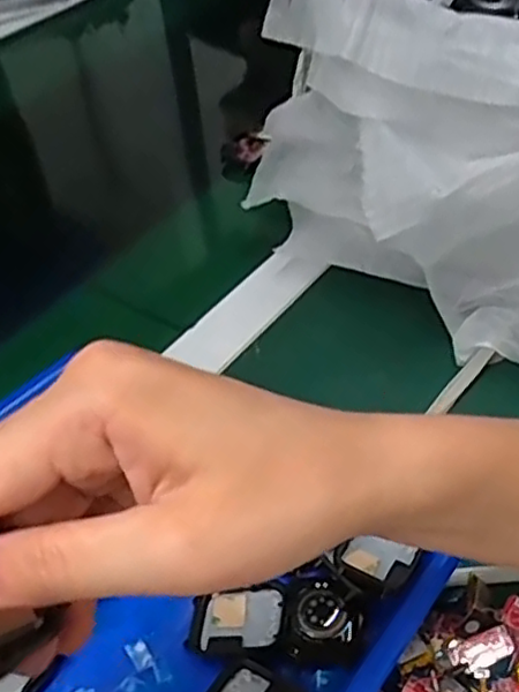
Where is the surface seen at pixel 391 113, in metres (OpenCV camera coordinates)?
(0.074, -0.118, 0.417)

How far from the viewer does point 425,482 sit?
0.202m

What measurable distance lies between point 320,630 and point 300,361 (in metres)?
0.205

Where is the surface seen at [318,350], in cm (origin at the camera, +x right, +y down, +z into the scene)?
(4.1, 0.6, 48.0)

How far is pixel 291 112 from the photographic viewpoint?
0.497 m

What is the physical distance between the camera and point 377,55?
1.315 feet

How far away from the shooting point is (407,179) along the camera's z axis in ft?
1.333

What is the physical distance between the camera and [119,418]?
18.0 cm

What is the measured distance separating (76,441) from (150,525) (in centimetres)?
2.6

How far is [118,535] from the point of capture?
17.5cm

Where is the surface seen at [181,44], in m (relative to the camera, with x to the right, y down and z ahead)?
(-0.077, -0.337, 0.994)

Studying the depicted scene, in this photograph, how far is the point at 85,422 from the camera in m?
0.181

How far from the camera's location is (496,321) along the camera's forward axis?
0.437 metres

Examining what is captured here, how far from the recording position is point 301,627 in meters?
0.308

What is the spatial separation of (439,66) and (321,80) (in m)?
0.062
